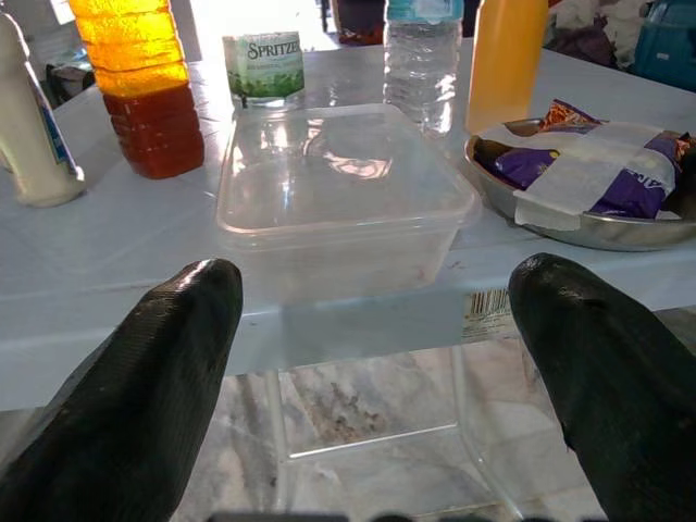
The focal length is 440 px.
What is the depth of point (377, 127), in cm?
31.6
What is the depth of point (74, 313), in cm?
21.7
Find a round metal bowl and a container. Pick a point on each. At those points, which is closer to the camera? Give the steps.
Round metal bowl: pixel (624, 234), depth ≈ 23.2 cm
Container: pixel (511, 26), depth ≈ 35.9 cm
Compare the depths: 23.2 < 35.9
Answer: round metal bowl
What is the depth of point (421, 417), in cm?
100.4
